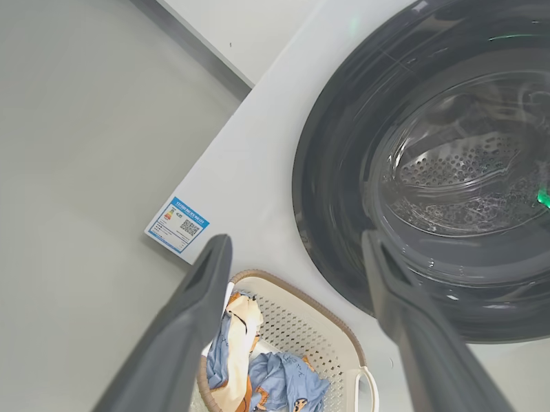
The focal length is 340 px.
To spot the washing machine at column 483, row 113 near the beginning of an edge-to-edge sweep of the photo, should the sweep begin at the left or right edge?
Answer:
right
Hit the white handle sideways toward the farthest side edge of the frame. Which way is that, left or right?
Answer:
left
If the camera were level and pointing due north, would the washing machine at column 483, row 113 be toward the east or west?
Answer:
east
For someone behind the camera facing the same way, is the white handle on their left-hand side?
Answer:
no
